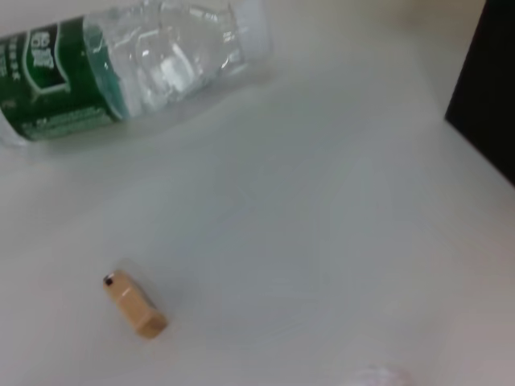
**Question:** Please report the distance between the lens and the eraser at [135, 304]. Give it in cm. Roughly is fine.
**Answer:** 23 centimeters

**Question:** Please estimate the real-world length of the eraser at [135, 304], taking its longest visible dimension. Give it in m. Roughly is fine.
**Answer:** 0.04 meters

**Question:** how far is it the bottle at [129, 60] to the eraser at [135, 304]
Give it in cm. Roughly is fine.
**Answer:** 13 centimeters

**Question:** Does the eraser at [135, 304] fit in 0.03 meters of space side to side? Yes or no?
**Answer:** yes

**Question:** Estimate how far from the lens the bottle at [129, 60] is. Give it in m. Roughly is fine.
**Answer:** 0.26 meters

